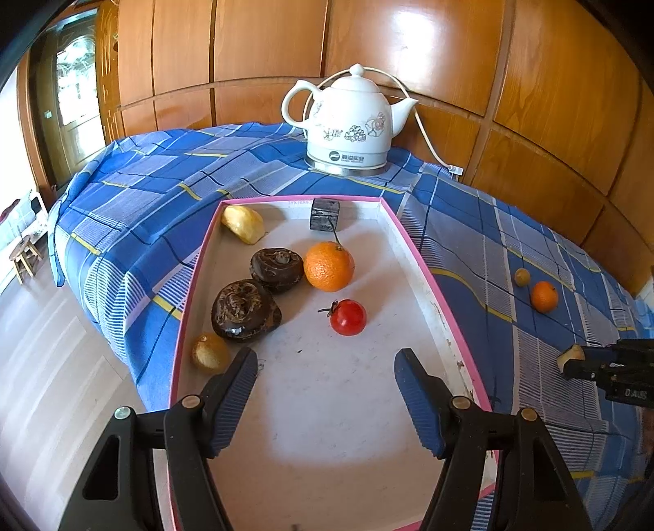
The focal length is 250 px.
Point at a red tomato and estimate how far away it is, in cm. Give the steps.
Location: (348, 317)
Opposite edges: (334, 301), (360, 332)
Size in the image = √((360 − 334)² + (332 − 301)²) = 40 px
Actual size ≈ 2.9 cm
Distance = focal length × actual size ÷ size in the image = 250 × 2.9 ÷ 40 = 18.1 cm
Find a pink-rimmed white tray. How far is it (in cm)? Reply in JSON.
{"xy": [413, 248], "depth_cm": 22.2}
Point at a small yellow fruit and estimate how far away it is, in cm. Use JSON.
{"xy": [209, 353], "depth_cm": 14.2}
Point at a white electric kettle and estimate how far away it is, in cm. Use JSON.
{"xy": [348, 122], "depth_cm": 32.8}
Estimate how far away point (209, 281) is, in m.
0.206
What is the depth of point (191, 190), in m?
0.316
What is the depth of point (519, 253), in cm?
31.0
